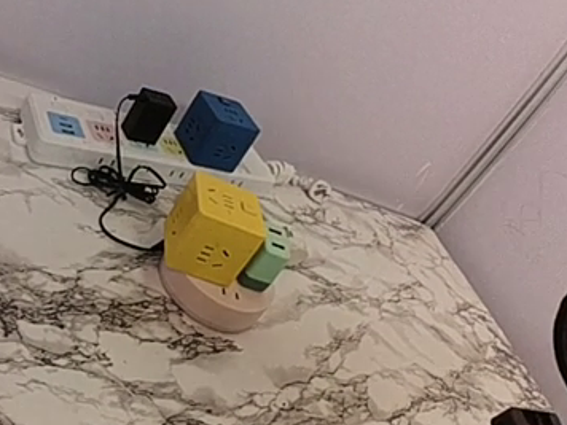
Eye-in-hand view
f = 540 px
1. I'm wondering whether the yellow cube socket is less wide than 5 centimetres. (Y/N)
N
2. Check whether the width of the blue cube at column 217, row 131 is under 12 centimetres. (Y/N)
Y
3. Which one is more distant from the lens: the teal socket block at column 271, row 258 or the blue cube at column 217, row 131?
Farther: the blue cube
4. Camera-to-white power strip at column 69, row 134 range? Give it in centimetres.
It's about 47.2 centimetres away.
